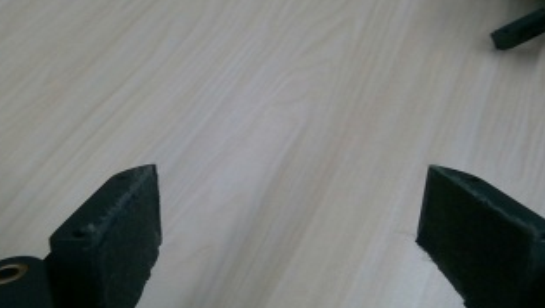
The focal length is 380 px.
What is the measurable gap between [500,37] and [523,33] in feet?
0.052

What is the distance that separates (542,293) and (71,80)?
12.55 inches

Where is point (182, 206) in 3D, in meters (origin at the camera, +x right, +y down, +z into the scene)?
(-0.061, 0.035, 0.249)

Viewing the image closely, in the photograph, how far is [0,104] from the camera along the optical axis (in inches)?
10.96

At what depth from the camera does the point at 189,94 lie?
0.967ft

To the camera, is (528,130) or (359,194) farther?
(528,130)

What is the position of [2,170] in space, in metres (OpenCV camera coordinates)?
(-0.188, 0.011, 0.253)

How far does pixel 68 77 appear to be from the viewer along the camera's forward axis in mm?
295

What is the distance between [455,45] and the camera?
340mm

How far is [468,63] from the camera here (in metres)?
0.331

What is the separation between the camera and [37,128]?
0.271 m

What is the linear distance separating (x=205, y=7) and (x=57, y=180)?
19.7 centimetres

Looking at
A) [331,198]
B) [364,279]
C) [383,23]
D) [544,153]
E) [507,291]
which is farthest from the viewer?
[383,23]

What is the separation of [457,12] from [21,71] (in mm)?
388

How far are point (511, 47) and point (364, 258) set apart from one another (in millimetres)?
235

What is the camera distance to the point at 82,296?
0.065m

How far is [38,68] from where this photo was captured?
0.977ft

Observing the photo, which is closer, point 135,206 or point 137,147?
point 135,206

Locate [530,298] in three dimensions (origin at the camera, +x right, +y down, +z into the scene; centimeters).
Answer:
(4.7, 2.7, 7.0)

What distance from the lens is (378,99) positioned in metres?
0.305

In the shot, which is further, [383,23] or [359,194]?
[383,23]

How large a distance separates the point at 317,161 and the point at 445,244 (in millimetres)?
184

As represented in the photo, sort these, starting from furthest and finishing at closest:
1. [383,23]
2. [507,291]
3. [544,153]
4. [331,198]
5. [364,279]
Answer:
1. [383,23]
2. [544,153]
3. [331,198]
4. [364,279]
5. [507,291]
